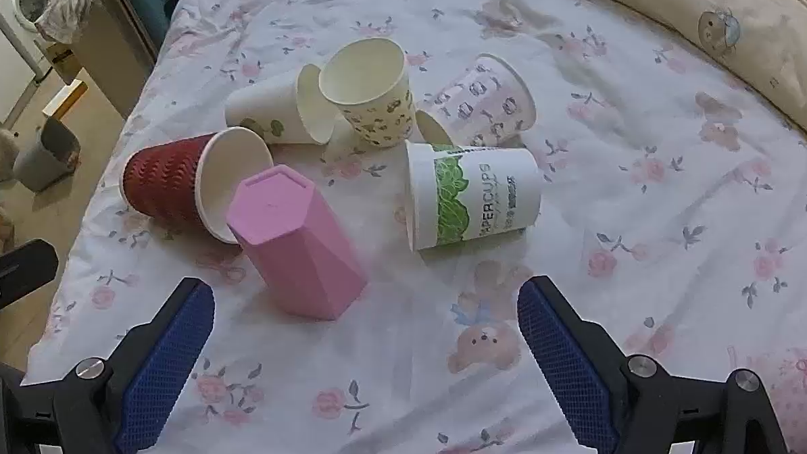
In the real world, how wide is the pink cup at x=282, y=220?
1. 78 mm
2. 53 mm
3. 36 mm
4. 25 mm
2. 53 mm
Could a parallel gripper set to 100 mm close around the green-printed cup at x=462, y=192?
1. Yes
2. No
1. Yes
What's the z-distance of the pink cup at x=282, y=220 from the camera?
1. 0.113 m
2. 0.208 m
2. 0.208 m
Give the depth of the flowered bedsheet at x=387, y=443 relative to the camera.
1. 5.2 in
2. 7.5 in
2. 7.5 in
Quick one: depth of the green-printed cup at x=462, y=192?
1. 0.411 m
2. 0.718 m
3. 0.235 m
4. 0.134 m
3. 0.235 m
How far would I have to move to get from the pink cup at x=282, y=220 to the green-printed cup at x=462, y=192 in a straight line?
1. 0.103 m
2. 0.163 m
1. 0.103 m
